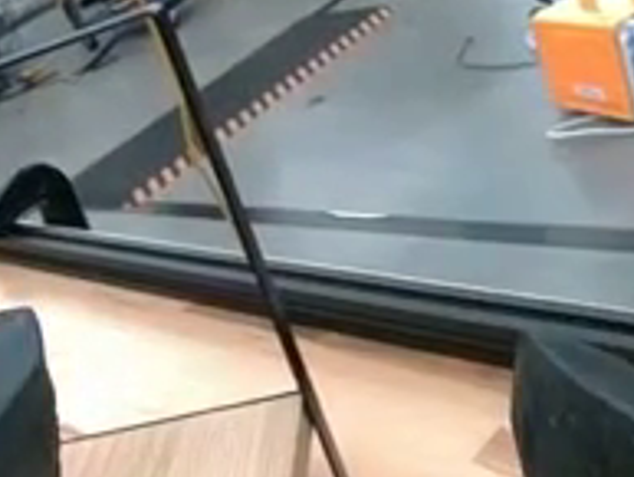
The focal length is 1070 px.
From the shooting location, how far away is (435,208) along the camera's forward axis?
2.62 metres

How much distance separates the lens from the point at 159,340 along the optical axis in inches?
20.50

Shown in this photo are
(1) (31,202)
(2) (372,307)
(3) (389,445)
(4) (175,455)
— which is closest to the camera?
(4) (175,455)

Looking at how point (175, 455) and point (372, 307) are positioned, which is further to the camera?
point (372, 307)

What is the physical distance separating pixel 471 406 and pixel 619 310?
0.06 metres

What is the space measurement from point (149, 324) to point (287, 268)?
0.09 metres

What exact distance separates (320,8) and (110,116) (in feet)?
3.46

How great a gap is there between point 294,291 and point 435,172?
2343mm

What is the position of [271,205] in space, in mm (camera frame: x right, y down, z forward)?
(-135, -91, 2945)

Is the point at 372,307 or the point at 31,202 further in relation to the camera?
the point at 31,202

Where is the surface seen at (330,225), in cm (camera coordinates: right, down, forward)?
(2.4, -3.5, 272.2)

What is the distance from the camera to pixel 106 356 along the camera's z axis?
0.52 meters

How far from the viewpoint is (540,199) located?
2502mm

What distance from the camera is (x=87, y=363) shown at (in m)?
0.52

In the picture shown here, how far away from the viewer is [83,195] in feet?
11.32

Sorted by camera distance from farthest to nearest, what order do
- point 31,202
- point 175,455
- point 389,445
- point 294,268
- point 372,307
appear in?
point 31,202
point 294,268
point 372,307
point 389,445
point 175,455

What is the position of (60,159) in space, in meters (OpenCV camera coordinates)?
(-0.951, -0.290, 3.860)

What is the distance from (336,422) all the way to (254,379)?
5.7cm

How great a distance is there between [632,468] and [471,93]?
3.13m

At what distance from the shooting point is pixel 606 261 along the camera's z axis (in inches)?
86.30

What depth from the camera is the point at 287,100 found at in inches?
144.05

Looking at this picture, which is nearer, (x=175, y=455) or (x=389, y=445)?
(x=175, y=455)

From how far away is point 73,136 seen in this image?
4.07 metres
